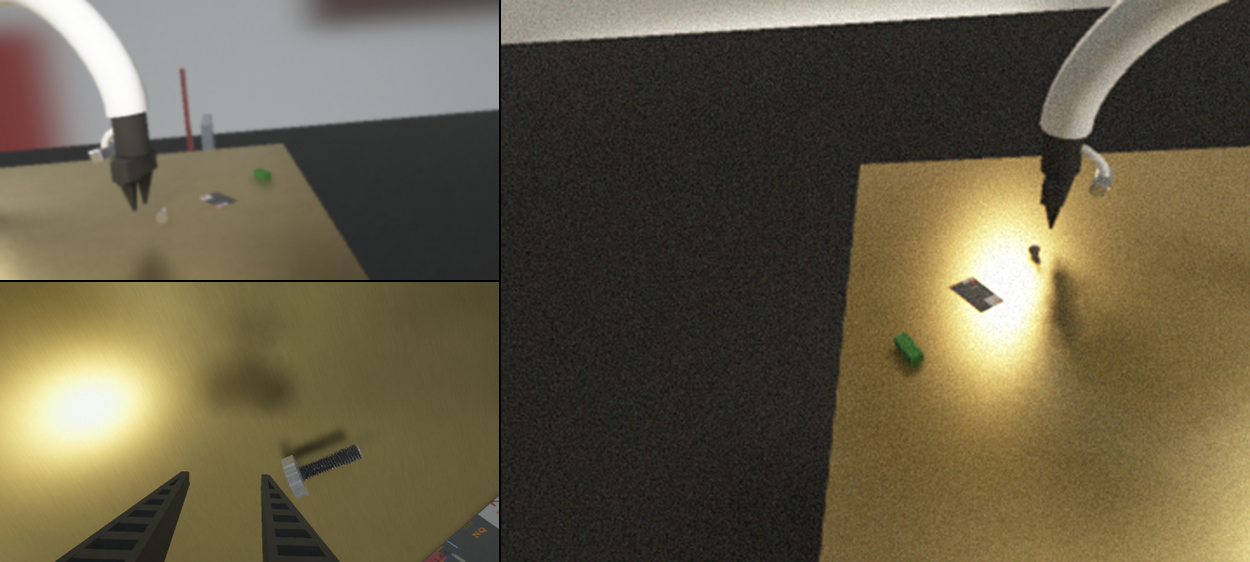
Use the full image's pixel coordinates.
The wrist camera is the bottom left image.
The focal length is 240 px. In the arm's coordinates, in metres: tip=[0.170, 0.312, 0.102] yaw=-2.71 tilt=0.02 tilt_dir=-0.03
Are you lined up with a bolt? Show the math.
Bolt: pixel (317, 467)
Going straight down, the gripper lands at: (234, 433)
Error right in the image ≈ 0.049 m
Error up in the image ≈ -0.011 m
Image right, in the arm's axes = (cos(yaw), sin(yaw)) = (cos(-2.71), sin(-2.71)) = (-0.908, -0.418)
Image up, in the arm's axes = (-sin(yaw), cos(yaw)) = (0.418, -0.908)
Move = error right × image right + error up × image up = 0.049 × (-0.908, -0.418) + (-0.011) × (0.418, -0.908) = (-0.049, -0.010) m
Target = tip + move = (0.170, 0.312) + (-0.049, -0.010) = (0.121, 0.302) m
Length of the move = √((-0.049)² + (-0.010)²) = 0.050 m
Lined up (within 0.02 m)? 0.050 ≥ 0.02, so no
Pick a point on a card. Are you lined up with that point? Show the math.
Card: pixel (476, 548)
Going straight down, the gripper lands at: (234, 433)
Error right in the image ≈ 0.172 m
Error up in the image ≈ -0.079 m
Image right, in the arm's axes = (cos(yaw), sin(yaw)) = (cos(-2.71), sin(-2.71)) = (-0.908, -0.418)
Image up, in the arm's axes = (-sin(yaw), cos(yaw)) = (0.418, -0.908)
Move = error right × image right + error up × image up = 0.172 × (-0.908, -0.418) + (-0.079) × (0.418, -0.908) = (-0.189, 0.000) m
Target = tip + move = (0.170, 0.312) + (-0.189, 0.000) = (-0.019, 0.312) m
Length of the move = √((-0.189)² + 0.000²) = 0.189 m
Lined up (within 0.02 m)? 0.189 ≥ 0.02, so no
